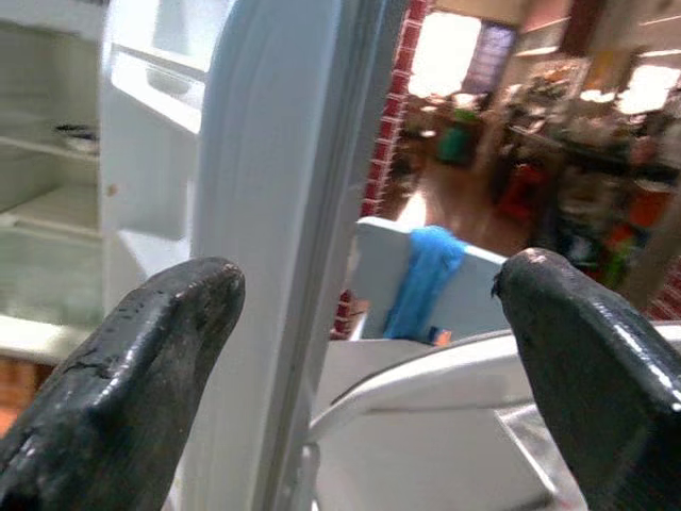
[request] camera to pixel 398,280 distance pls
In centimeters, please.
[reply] approximately 86.6 centimeters
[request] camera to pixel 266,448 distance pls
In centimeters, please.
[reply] approximately 41.8 centimeters
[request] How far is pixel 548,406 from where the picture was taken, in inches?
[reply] approximately 3.2 inches
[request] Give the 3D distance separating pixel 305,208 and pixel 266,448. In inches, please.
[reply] approximately 9.9 inches
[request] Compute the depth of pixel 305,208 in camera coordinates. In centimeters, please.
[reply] approximately 31.8 centimeters
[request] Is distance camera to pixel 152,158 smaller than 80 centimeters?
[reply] yes
